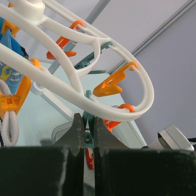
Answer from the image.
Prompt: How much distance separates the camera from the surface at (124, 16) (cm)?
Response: Its depth is about 70.5cm.

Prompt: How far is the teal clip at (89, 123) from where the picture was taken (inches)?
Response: Approximately 4.8in.

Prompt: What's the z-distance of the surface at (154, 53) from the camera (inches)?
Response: The camera is 37.6in from the surface at (154, 53).

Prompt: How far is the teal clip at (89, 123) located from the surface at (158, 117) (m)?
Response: Approximately 0.903m.

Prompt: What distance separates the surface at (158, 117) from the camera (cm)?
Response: The camera is 94.3cm from the surface at (158, 117).

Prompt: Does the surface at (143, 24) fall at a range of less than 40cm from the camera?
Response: no

